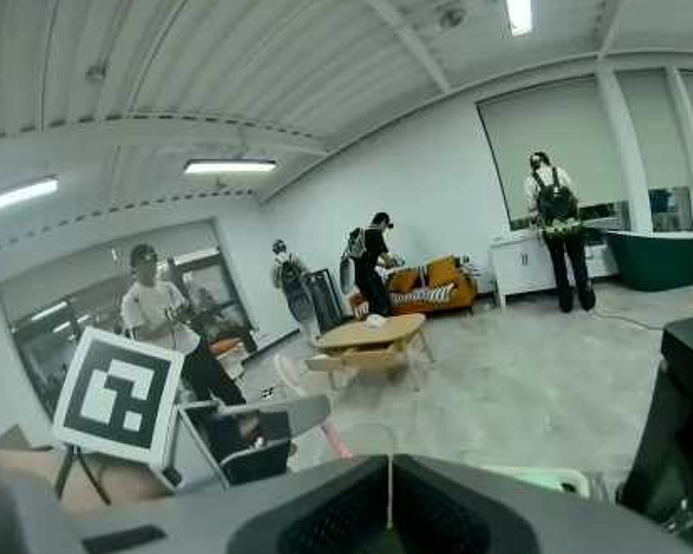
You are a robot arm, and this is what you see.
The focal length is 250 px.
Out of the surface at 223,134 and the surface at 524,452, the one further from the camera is the surface at 223,134.
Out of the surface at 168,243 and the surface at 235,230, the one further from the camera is the surface at 235,230.
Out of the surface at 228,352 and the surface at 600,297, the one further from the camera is the surface at 228,352.
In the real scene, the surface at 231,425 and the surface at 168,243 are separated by 4.52 meters, point to point.
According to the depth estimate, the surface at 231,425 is 0.15 meters from the camera.
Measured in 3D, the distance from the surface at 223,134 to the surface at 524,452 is 3.55 meters.
